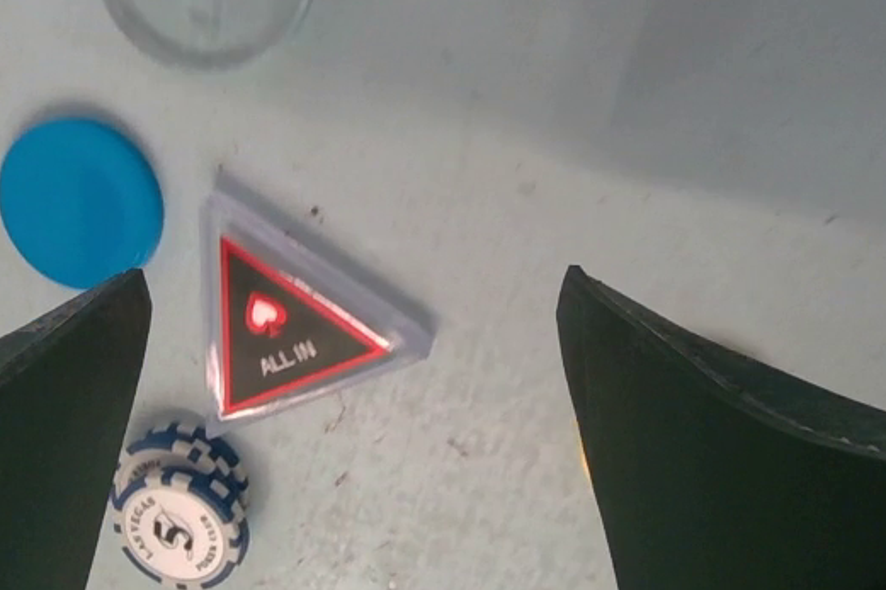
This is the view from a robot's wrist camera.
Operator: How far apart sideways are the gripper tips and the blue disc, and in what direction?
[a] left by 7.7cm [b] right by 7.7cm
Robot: [a] left by 7.7cm
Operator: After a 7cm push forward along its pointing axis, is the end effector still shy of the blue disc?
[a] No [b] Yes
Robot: [a] No
